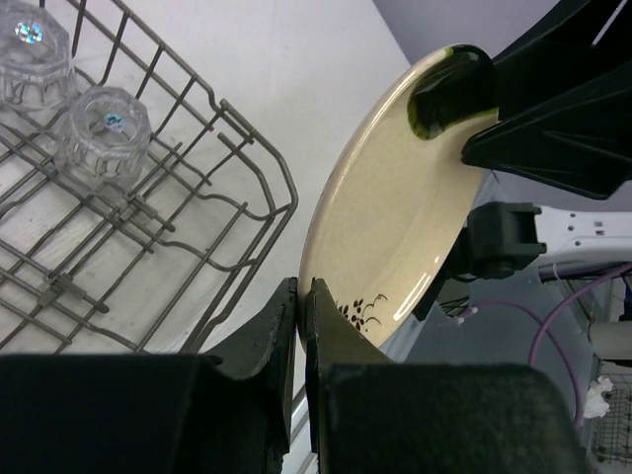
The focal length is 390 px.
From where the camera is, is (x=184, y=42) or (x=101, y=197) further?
(x=184, y=42)

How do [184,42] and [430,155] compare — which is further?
[184,42]

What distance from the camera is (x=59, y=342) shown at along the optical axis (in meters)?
0.271

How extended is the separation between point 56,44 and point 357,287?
0.248 meters

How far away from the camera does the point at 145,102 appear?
1.162ft

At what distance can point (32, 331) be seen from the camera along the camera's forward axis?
0.862 feet

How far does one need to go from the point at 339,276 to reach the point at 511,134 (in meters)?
0.108

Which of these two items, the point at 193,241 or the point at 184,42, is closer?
the point at 193,241

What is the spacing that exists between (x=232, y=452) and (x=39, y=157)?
327 millimetres

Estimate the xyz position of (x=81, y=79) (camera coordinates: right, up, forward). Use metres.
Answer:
(-0.204, 0.136, 0.323)

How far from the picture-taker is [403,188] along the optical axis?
0.580ft

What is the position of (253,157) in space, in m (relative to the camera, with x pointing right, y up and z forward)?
(-0.074, 0.089, 0.414)

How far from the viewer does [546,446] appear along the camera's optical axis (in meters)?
0.030

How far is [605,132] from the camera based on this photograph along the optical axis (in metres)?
0.181

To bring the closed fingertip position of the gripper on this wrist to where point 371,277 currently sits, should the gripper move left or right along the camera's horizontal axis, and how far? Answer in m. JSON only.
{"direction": "right", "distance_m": 0.033}

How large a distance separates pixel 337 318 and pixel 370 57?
0.584 metres

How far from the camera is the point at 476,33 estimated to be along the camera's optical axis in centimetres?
62.6

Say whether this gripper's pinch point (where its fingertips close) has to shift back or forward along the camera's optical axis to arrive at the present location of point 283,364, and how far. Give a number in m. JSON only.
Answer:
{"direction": "back", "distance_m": 0.073}

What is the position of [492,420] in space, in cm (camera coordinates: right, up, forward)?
(1.3, -1.4, 3.0)

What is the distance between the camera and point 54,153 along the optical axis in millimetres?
294

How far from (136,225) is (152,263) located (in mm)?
34

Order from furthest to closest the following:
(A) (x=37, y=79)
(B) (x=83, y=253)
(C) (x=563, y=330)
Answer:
(C) (x=563, y=330) > (B) (x=83, y=253) > (A) (x=37, y=79)

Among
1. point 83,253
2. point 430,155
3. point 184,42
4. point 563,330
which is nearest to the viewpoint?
point 430,155

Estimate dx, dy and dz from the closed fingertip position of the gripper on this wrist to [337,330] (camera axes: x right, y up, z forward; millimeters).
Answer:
(12, 3, -56)

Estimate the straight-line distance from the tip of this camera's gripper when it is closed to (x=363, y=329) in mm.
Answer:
57

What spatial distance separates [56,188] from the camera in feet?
0.957

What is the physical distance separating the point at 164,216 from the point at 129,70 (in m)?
0.141
